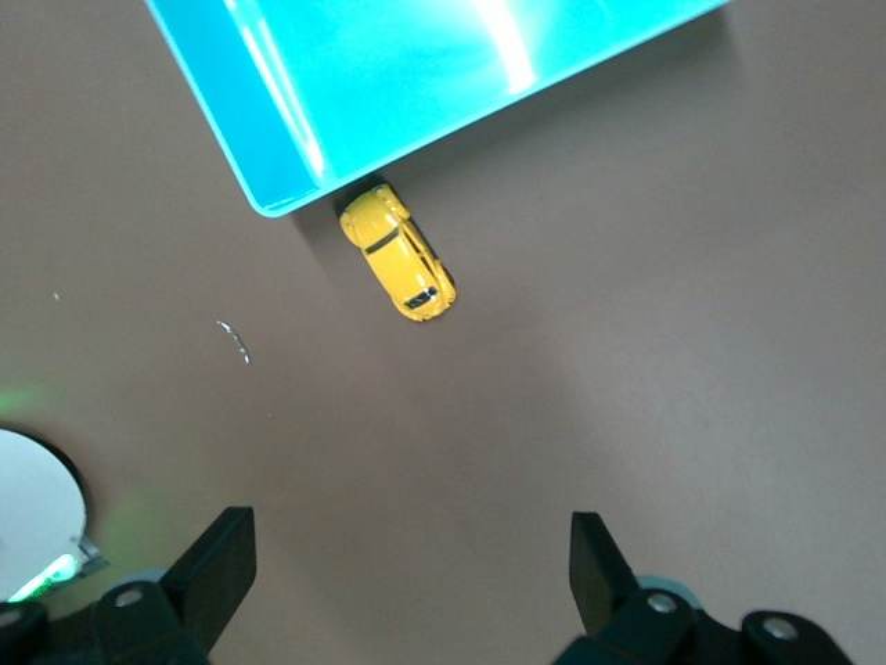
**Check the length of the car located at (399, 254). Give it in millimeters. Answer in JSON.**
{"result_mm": 108}

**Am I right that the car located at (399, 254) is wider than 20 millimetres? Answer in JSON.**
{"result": true}

